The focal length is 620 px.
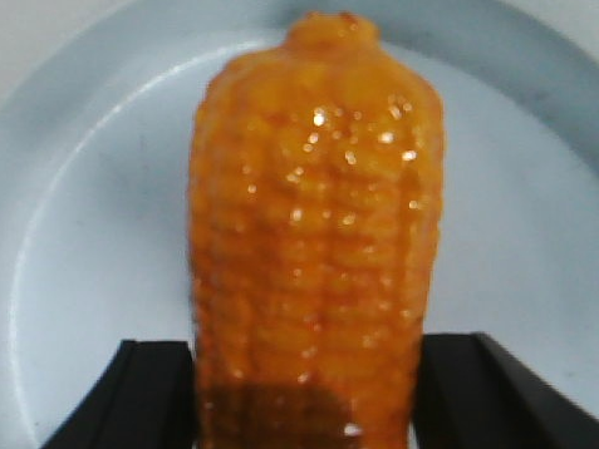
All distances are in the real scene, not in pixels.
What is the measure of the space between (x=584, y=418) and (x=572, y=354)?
0.07 metres

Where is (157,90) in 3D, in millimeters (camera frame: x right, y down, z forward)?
(-34, -32, 149)

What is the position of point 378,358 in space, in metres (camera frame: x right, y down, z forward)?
(0.012, 0.020, 0.095)

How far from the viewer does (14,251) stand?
157mm

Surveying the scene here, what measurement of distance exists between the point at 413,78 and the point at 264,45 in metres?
0.06

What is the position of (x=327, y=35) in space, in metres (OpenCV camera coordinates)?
(0.004, -0.030, 0.098)

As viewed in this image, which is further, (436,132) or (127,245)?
(127,245)

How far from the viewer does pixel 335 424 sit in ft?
0.31

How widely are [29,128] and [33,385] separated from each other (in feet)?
0.22

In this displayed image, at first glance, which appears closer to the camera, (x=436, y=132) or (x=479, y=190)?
(x=436, y=132)

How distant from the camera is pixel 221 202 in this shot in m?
0.09

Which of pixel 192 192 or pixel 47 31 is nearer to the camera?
pixel 192 192

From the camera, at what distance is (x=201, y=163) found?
95 millimetres

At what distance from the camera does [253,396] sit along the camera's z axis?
0.10 metres

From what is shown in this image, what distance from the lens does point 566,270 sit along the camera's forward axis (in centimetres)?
14.7

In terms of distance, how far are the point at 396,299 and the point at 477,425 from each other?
21 millimetres

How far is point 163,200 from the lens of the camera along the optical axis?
15.3cm

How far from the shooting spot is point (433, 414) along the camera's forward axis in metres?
0.10

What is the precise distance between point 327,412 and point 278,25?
0.305ft

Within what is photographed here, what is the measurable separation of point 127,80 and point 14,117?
0.097ft

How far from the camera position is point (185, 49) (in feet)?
0.48
